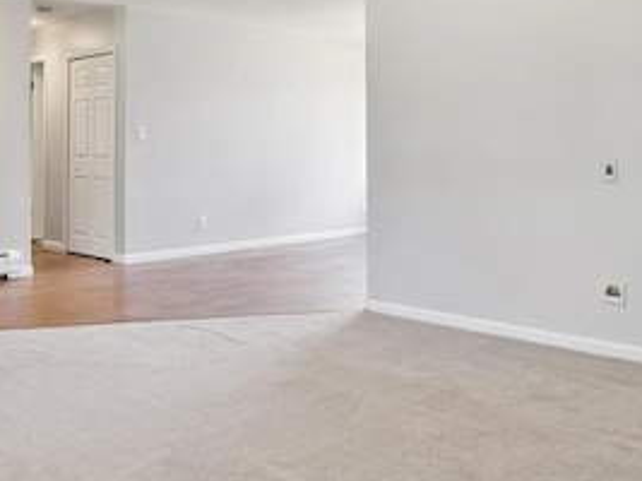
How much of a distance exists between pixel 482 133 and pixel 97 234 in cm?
444

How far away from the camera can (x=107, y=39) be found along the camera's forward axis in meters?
7.10

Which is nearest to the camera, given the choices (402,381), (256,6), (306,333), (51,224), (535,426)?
(535,426)

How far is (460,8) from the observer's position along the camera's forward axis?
430 cm

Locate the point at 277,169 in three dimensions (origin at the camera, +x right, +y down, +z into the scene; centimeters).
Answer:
(-47, -78, 828)

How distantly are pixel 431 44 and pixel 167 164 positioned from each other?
3.52 meters

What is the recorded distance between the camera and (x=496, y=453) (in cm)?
260

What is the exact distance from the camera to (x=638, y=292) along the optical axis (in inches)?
147

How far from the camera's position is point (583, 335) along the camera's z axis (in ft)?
12.9

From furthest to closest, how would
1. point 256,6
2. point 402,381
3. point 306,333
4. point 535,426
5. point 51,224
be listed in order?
point 51,224
point 256,6
point 306,333
point 402,381
point 535,426

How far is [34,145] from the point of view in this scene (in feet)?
27.3

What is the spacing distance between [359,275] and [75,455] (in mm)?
4052

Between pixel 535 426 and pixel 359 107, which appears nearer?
pixel 535 426

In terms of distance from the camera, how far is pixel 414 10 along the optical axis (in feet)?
14.9

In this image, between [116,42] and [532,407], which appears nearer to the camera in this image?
[532,407]

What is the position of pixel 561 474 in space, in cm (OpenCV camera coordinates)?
(73, 71, 244)

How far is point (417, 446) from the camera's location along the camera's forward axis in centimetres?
267

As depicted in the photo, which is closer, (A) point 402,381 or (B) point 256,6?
(A) point 402,381

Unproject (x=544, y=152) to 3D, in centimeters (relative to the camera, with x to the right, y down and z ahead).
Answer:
(116, -46, 401)

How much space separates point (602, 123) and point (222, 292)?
2.91m

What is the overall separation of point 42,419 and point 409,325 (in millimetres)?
2237

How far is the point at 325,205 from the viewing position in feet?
29.1

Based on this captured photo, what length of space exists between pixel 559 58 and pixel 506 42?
0.33 metres
